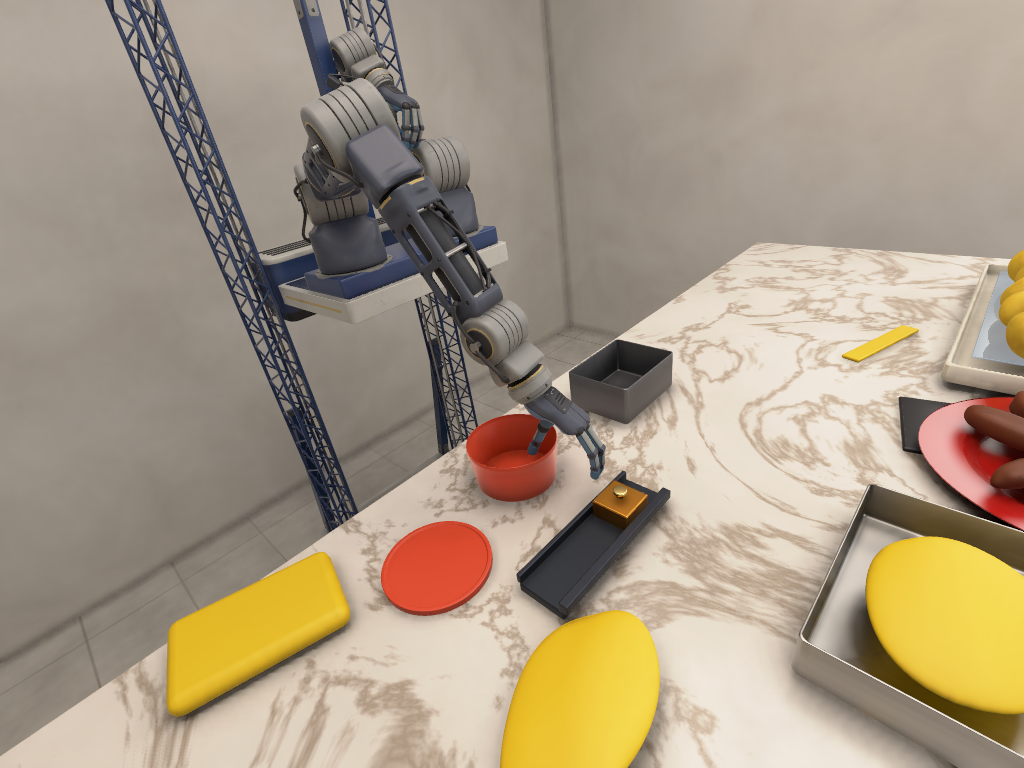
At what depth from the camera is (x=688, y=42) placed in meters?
2.21

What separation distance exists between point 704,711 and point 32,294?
6.489 feet

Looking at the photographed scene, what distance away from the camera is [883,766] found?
0.42 m

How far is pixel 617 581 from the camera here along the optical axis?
0.61m

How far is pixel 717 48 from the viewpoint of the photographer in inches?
84.33

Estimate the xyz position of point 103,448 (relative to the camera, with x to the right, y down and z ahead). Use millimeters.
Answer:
(-1393, 220, 1697)

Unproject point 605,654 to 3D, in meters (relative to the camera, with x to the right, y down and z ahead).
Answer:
(0.092, 0.267, 0.492)

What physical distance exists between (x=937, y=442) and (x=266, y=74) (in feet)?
7.12

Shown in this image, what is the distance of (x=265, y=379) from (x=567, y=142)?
2.06 m

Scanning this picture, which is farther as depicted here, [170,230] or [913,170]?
[913,170]

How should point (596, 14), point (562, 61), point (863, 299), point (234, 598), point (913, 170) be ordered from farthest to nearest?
point (562, 61) → point (596, 14) → point (913, 170) → point (863, 299) → point (234, 598)

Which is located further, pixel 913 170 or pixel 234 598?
pixel 913 170

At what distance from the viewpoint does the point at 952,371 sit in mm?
850

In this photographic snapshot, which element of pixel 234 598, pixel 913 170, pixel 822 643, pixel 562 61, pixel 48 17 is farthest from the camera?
pixel 562 61

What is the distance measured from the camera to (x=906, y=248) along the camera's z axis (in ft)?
6.55

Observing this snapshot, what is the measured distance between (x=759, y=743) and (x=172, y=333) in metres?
2.00

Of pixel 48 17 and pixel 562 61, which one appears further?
pixel 562 61

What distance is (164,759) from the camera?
502 millimetres

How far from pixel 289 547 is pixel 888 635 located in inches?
76.78

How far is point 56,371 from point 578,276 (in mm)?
2571

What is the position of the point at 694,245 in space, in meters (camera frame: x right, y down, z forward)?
(0.951, -0.722, 2.593)

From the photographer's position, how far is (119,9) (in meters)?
1.46

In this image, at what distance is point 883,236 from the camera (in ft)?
6.66
